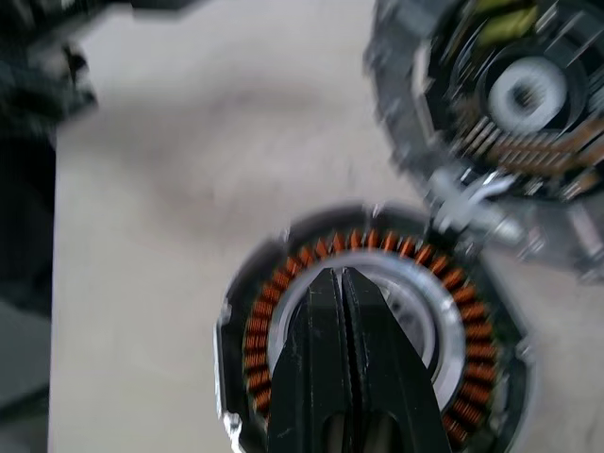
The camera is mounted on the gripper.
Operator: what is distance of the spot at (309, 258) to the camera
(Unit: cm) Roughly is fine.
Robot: 13 cm
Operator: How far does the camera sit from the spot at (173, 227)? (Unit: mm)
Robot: 177 mm
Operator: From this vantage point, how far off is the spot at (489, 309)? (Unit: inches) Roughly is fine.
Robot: 4 in
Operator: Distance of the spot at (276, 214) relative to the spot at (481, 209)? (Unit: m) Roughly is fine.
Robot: 0.09 m
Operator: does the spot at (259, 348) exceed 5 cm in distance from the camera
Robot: yes
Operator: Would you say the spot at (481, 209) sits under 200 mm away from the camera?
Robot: yes
